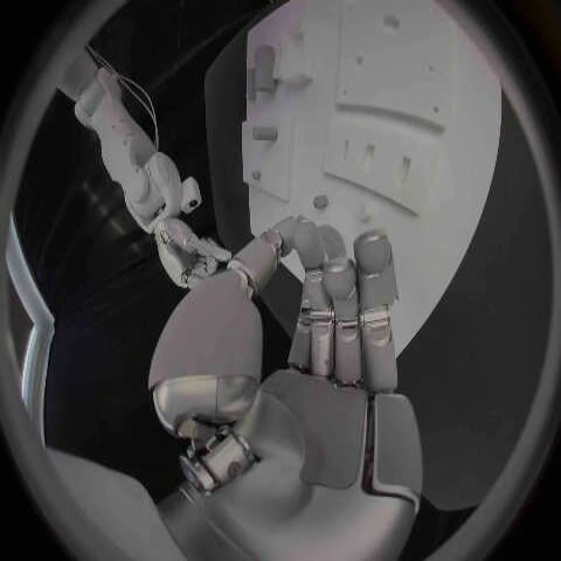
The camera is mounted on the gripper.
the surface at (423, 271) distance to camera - 0.12 metres
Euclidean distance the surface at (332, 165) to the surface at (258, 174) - 0.15 metres
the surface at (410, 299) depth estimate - 0.14 metres
